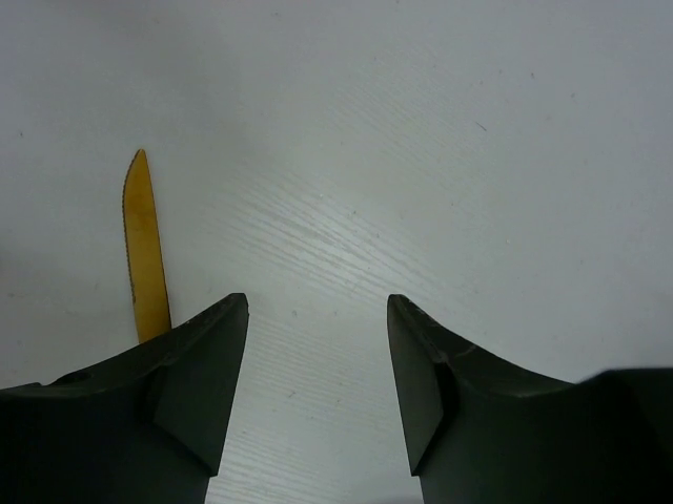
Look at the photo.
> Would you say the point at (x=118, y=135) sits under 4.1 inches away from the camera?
No.
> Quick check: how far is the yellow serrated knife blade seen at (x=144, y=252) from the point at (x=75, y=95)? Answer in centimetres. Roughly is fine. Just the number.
8
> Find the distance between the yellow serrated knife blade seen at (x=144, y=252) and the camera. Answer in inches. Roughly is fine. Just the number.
8
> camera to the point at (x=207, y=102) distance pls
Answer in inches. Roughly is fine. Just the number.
8
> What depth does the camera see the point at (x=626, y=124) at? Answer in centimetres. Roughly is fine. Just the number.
33
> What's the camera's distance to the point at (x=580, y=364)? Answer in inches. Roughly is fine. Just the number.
12
